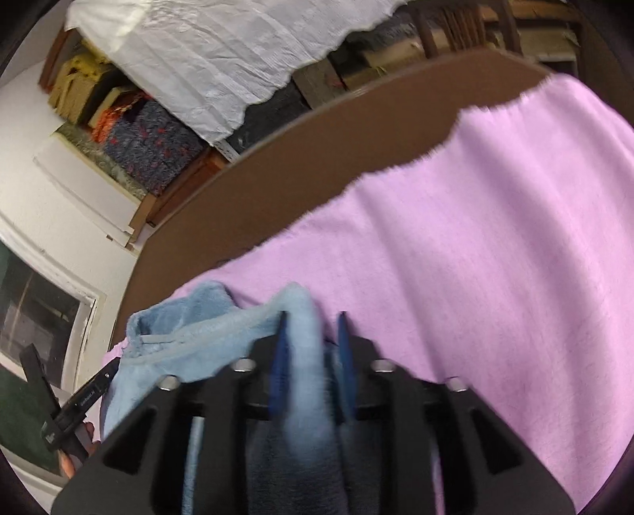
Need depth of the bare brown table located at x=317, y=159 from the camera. 23 centimetres
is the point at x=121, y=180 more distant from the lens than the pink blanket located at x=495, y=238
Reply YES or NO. YES
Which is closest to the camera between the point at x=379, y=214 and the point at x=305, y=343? the point at x=305, y=343
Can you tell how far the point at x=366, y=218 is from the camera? 16 centimetres
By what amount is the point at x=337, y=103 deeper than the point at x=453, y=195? 16 centimetres
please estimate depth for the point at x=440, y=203 13 centimetres
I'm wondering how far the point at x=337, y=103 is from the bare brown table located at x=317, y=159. 13 centimetres
